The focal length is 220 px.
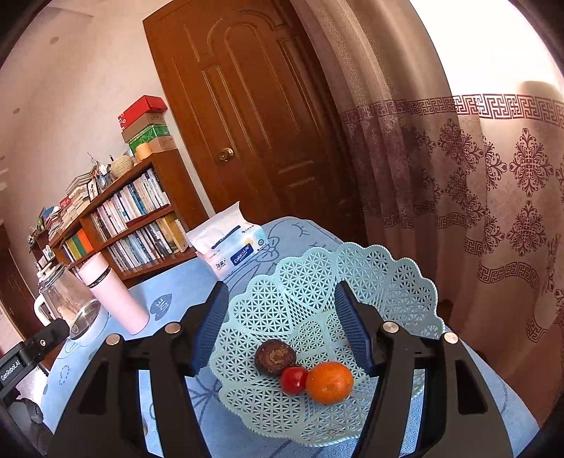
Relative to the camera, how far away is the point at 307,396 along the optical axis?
0.16 m

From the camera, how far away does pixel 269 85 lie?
90.6cm

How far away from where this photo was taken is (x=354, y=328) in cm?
8.2

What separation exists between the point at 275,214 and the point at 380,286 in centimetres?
99.5

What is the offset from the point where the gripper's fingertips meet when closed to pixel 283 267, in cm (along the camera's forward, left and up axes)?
(14.0, -0.3, -0.9)

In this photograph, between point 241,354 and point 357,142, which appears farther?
point 357,142

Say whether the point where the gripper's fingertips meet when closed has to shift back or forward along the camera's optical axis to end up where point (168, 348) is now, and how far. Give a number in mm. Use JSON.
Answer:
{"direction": "back", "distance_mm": 68}

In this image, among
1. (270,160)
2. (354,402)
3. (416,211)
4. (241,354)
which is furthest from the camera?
(270,160)

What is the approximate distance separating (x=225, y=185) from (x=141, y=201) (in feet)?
1.59

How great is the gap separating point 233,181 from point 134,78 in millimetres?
955

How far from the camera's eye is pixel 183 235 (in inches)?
42.35

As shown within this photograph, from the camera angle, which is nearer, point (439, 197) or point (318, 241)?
point (318, 241)

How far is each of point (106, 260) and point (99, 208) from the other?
371mm

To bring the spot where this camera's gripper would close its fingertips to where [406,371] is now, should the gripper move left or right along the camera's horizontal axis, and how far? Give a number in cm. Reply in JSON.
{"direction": "right", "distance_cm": 3.9}

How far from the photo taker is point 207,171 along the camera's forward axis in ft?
3.62

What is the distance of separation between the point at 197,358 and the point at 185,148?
1.20 meters

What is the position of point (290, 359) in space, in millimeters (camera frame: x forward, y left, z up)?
(187, -10, -127)

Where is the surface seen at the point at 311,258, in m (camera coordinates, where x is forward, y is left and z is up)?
(0.267, -0.039, -0.034)

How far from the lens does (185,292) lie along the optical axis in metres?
0.39

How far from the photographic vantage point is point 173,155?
3.213 ft

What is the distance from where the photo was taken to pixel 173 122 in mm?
985

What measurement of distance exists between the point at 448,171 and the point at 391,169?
0.21m

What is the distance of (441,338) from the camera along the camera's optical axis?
6.0 cm

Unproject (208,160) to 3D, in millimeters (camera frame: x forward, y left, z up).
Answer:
(1077, 381, 375)

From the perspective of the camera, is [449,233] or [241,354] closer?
[241,354]

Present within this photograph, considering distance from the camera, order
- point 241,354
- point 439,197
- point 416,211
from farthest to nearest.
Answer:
point 416,211 > point 439,197 > point 241,354

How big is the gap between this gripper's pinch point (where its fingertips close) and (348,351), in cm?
12.1
